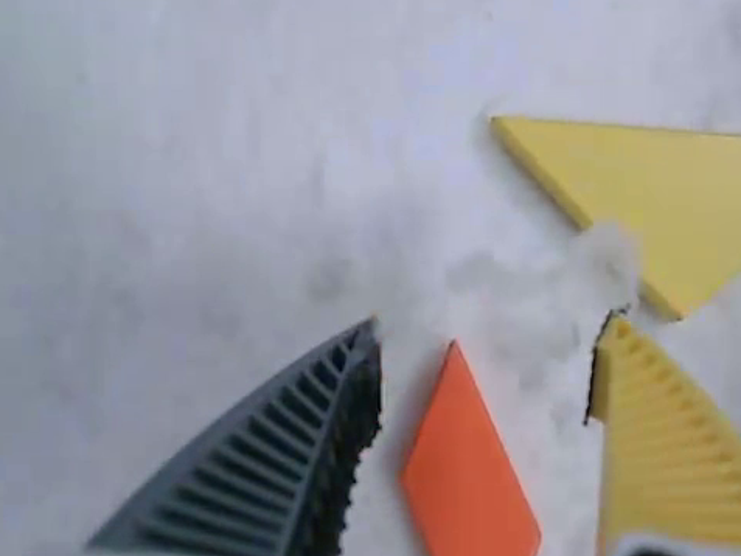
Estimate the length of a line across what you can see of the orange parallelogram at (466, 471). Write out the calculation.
Physical span ≈ 2.3 cm
Edge pixels: (405, 498), (507, 454)
Apparent span = √((507 − 405)² + (498 − 454)²) = 111 px
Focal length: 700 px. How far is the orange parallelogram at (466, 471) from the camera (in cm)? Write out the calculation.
Distance from the camera = focal length × physical span / apparent span = 700 × 2.3 / 111 = 14.5 cm
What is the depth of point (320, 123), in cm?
17.0
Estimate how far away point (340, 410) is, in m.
0.10
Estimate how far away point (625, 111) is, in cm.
17.2
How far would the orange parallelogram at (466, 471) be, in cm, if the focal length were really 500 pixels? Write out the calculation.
Distance from the camera = focal length × physical span / apparent span = 500 × 2.3 / 111 = 10.4 cm
